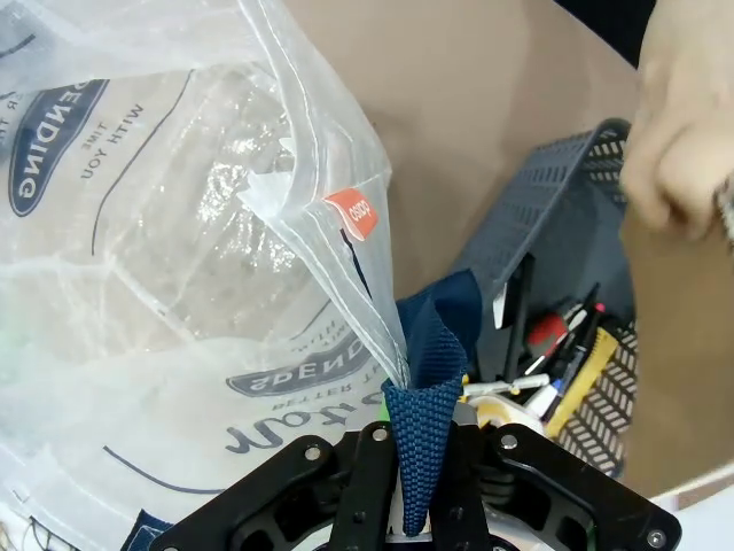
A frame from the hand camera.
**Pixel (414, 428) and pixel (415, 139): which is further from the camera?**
Pixel (415, 139)

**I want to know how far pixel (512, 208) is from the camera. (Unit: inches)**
11.9 inches

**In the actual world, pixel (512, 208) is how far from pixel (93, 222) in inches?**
13.7 inches

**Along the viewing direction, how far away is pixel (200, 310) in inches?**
12.9 inches

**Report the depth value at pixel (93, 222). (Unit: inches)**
11.9 inches

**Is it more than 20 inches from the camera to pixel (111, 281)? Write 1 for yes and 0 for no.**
0

